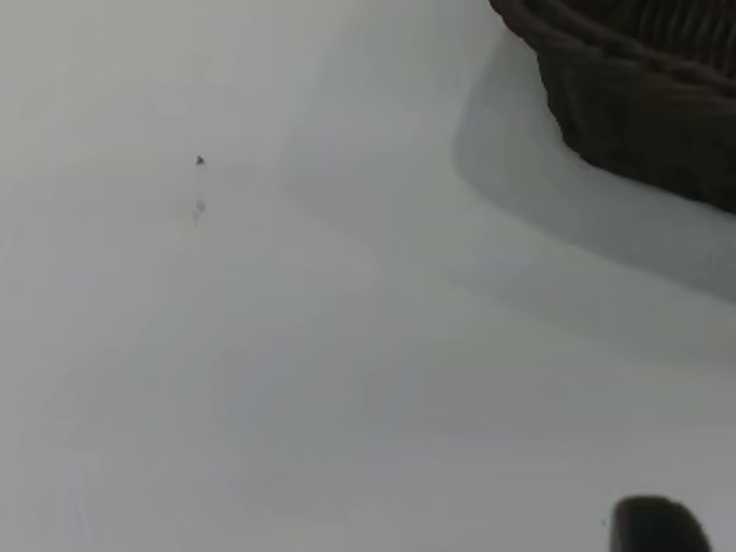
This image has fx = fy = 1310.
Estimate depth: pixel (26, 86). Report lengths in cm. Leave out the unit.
52.0

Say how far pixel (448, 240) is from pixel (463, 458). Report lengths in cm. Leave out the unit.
8.4

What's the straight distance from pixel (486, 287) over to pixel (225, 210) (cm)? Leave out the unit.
10.1

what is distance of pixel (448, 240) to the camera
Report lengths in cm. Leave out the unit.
47.5

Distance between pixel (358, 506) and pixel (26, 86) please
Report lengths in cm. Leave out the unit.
21.5

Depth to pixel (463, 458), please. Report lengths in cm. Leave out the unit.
43.8

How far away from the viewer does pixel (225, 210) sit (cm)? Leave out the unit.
48.8

